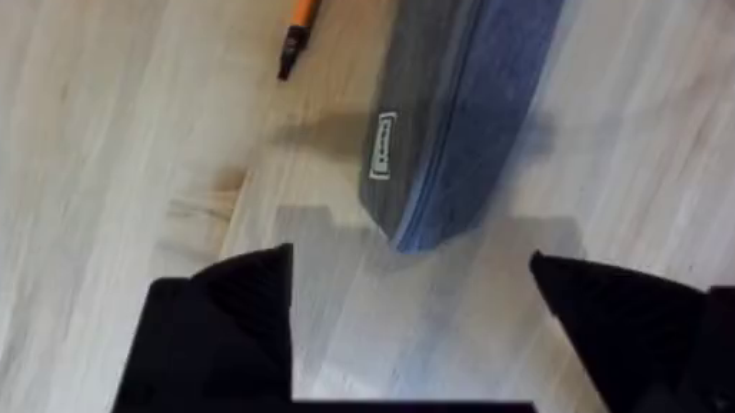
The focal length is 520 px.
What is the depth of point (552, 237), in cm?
31.8
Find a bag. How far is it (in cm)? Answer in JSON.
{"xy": [471, 86], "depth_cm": 23.4}
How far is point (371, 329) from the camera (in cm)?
34.3
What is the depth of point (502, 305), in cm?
32.7
